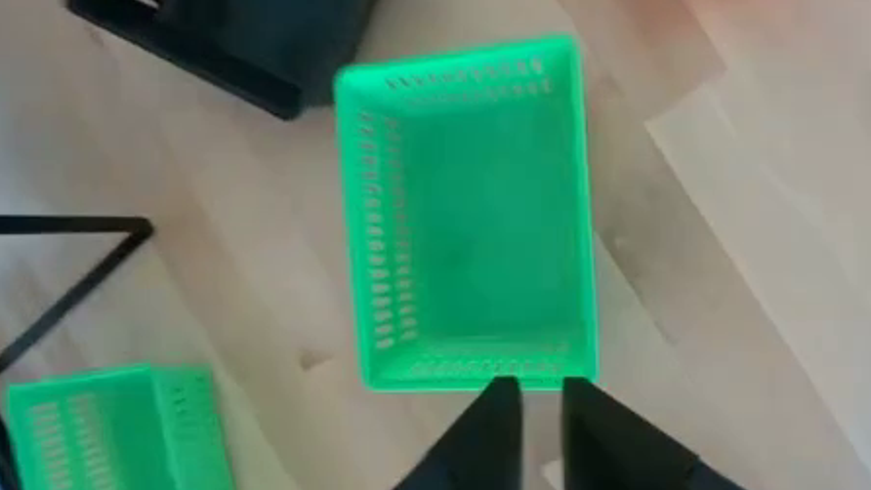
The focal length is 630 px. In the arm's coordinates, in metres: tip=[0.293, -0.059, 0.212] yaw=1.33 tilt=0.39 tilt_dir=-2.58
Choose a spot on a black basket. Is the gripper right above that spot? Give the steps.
Black basket: pixel (250, 12)
Spot straight below the gripper: (622, 294)
Gap right in the picture ≈ -0.209 m
Gap up in the picture ≈ 0.156 m
Picture right, in the arm's axes = (cos(yaw), sin(yaw)) = (cos(1.33), sin(1.33)) = (0.238, 0.971)
Picture up, in the arm's axes = (-sin(yaw), cos(yaw)) = (-0.971, 0.238)
Move = gap right · picture right + gap up · picture up = -0.209 · (0.238, 0.971) + 0.156 · (-0.971, 0.238) = (-0.201, -0.166) m
Target = tip + move = (0.293, -0.059) + (-0.201, -0.166) = (0.092, -0.225) m
Distance to move = √((-0.201)² + (-0.166)²) = 0.261 m
Lined up (within 0.02 m)? 0.261 ≥ 0.02, so no
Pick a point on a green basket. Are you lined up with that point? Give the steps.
Green basket: pixel (116, 430)
Spot straight below the gripper: (622, 294)
Gap right in the picture ≈ -0.314 m
Gap up in the picture ≈ -0.097 m
Picture right, in the arm's axes = (cos(yaw), sin(yaw)) = (cos(1.33), sin(1.33)) = (0.238, 0.971)
Picture up, in the arm's axes = (-sin(yaw), cos(yaw)) = (-0.971, 0.238)
Move = gap right · picture right + gap up · picture up = -0.314 · (0.238, 0.971) + (-0.097) · (-0.971, 0.238) = (0.019, -0.328) m
Target = tip + move = (0.293, -0.059) + (0.019, -0.328) = (0.312, -0.387) m
Distance to move = √(0.019² + (-0.328)²) = 0.329 m
Lined up (within 0.02 m)? 0.329 ≥ 0.02, so no
